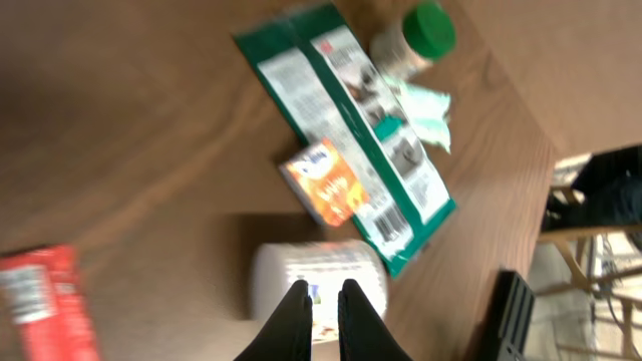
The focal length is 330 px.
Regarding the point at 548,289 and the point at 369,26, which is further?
the point at 548,289

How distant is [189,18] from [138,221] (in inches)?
7.43

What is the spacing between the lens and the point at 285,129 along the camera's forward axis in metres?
0.327

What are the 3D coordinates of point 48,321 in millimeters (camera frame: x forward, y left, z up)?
(194, 166, -85)

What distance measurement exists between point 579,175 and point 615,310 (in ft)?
2.694

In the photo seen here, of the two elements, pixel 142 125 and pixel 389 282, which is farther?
pixel 389 282

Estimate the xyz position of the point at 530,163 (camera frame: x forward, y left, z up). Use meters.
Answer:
(0.599, -0.383, 0.032)

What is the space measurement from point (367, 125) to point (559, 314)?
2198 millimetres

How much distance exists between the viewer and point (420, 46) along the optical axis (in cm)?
36.1

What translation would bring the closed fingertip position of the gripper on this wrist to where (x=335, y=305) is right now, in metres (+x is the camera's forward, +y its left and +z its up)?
(0.135, -0.010, -0.054)

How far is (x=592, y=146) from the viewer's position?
2.088 feet

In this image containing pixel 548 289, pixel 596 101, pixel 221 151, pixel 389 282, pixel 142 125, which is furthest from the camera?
pixel 548 289

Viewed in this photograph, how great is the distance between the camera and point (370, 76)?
37.5 cm

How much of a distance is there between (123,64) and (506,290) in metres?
0.518

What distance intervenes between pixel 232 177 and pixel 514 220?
1.519 ft

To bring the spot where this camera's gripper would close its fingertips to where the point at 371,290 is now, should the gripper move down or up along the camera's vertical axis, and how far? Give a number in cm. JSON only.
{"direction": "down", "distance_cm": 5.0}

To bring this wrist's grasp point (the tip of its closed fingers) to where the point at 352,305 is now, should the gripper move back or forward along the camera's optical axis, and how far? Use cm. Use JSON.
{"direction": "back", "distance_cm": 2.0}

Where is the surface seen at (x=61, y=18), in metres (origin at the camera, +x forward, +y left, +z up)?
(0.242, 0.197, 0.122)

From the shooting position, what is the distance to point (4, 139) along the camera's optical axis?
0.689ft

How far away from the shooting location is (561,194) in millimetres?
1616

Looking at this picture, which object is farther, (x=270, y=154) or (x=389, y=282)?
(x=389, y=282)

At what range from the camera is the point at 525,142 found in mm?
606

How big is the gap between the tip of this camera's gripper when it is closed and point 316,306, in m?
0.135

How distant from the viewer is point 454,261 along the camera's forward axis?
16.69 inches

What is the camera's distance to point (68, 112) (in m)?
0.232

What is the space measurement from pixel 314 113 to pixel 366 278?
0.173 metres

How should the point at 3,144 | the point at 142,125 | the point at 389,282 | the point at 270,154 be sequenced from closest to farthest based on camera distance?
the point at 3,144
the point at 142,125
the point at 270,154
the point at 389,282
